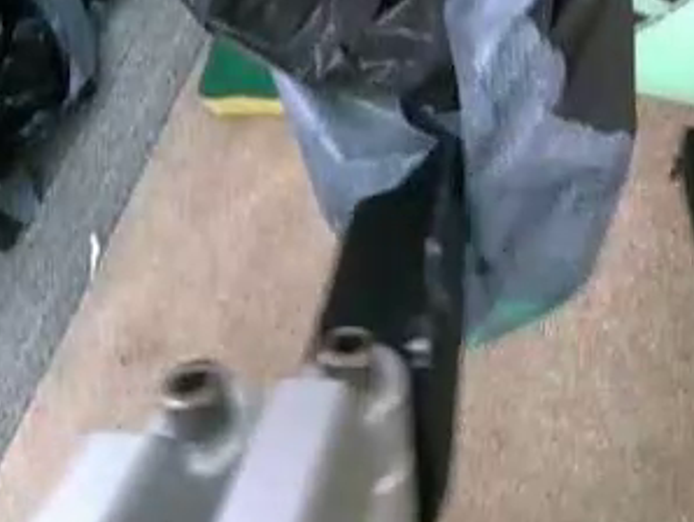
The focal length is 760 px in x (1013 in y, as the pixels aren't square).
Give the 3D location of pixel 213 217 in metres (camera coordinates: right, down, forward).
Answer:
(-0.110, -0.029, 0.676)

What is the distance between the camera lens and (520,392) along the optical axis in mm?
471

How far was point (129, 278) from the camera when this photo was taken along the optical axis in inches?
28.04

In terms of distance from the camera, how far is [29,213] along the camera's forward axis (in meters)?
0.817

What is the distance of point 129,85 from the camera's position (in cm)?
80.1

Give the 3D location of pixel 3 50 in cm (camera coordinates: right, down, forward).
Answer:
(-32.0, -15.3, 78.1)

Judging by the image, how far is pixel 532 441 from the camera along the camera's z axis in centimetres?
45.5

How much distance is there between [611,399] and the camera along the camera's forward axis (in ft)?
1.425

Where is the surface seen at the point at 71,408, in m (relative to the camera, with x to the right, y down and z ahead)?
(-0.227, 0.092, 0.704)

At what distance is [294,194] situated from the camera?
63.4 centimetres

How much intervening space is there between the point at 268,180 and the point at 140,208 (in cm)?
14.3

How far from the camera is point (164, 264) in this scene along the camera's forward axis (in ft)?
2.274

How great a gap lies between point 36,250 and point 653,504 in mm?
618

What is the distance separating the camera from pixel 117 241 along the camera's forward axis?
2.416 ft
